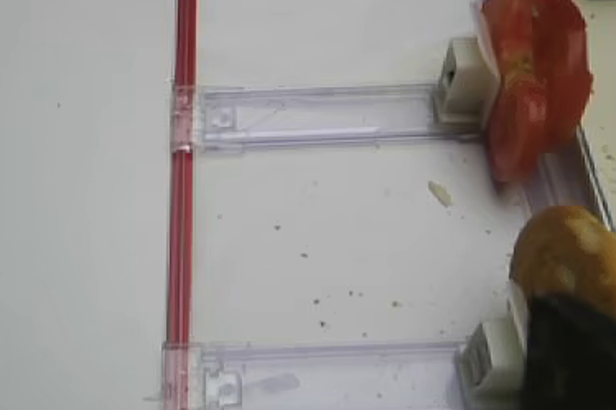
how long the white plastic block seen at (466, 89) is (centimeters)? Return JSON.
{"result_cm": 4.2}
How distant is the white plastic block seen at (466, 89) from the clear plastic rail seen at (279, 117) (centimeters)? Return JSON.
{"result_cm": 9.3}
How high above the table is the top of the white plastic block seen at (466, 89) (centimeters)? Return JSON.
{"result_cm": 4.5}
